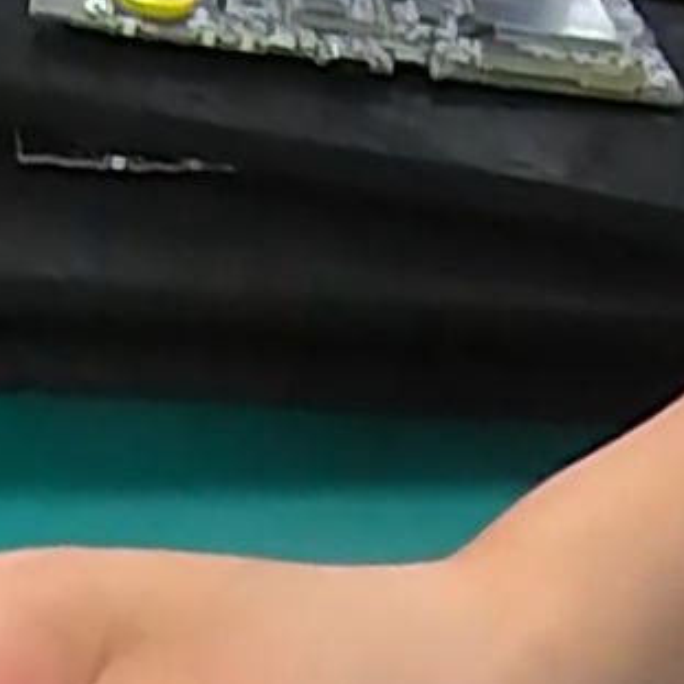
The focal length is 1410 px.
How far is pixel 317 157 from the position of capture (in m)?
0.320

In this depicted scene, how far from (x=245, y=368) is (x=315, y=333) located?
22mm

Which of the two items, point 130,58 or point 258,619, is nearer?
point 258,619

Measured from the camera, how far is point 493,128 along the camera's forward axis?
331 millimetres

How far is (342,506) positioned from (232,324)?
0.048 meters

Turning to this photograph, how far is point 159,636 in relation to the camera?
17.5 cm

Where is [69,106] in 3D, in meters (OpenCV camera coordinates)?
(-0.060, -0.052, 0.322)

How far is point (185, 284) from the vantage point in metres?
0.312

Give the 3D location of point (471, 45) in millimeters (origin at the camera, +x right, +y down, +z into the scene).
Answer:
(32, -73, 353)

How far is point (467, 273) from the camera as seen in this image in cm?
31.7

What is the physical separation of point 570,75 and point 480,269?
0.207 feet

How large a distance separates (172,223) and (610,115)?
109 millimetres

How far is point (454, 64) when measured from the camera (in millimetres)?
344

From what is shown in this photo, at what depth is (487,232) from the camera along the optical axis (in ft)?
1.055

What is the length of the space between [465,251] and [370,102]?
4.2 cm

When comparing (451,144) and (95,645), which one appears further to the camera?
(451,144)

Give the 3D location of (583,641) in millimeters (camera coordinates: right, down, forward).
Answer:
(35, 43, 198)

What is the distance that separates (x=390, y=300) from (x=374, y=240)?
0.055 ft

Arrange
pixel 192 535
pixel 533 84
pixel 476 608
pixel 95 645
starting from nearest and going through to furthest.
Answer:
1. pixel 95 645
2. pixel 476 608
3. pixel 192 535
4. pixel 533 84

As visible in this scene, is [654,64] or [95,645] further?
[654,64]

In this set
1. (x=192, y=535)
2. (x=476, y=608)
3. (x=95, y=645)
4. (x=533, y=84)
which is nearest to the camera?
(x=95, y=645)

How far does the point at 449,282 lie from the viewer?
315 mm

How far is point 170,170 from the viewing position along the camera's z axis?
330mm
